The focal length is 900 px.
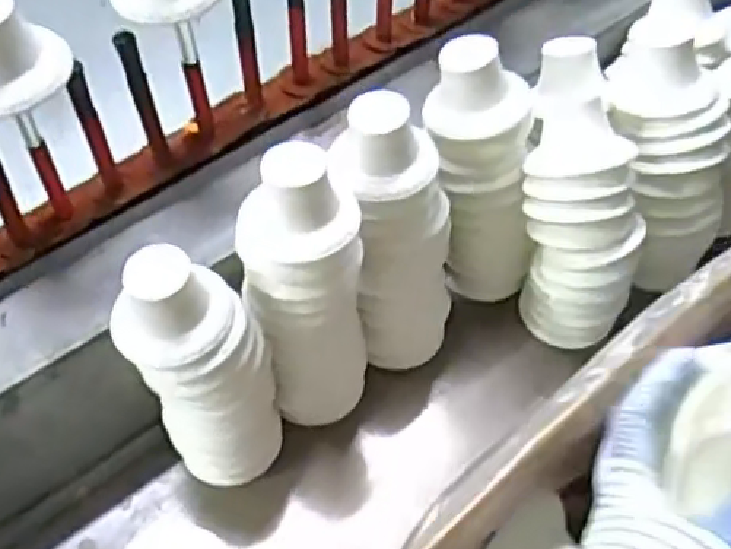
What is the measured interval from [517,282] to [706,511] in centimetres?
58.8

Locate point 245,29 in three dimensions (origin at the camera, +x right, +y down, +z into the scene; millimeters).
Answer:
(-110, -224, 817)

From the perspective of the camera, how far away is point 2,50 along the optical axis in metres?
0.63

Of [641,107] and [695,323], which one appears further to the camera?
[641,107]

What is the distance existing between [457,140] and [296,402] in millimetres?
284

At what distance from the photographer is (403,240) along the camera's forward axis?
765 mm

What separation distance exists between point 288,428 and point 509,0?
0.52 metres

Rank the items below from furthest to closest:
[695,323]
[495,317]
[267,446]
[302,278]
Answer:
[495,317] > [267,446] > [302,278] > [695,323]

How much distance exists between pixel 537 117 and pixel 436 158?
0.11 m

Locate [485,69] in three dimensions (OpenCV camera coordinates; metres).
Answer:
(0.105, -0.181, 0.794)

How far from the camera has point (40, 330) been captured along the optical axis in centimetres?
74.5

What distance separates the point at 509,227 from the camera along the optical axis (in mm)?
883

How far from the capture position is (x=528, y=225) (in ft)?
2.81

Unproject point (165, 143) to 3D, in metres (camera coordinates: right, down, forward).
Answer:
(-0.190, -0.124, 0.845)

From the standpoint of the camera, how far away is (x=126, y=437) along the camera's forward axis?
85.9 cm

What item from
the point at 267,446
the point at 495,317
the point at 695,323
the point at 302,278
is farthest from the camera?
the point at 495,317

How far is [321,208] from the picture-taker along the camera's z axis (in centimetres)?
69.2

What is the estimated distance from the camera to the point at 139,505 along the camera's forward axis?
836 mm

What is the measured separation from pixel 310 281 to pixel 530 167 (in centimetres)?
25.2

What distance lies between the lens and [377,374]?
0.92 meters

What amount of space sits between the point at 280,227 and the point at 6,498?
37.1 cm

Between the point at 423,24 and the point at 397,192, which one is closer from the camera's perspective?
the point at 397,192

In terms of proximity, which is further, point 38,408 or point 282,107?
point 282,107
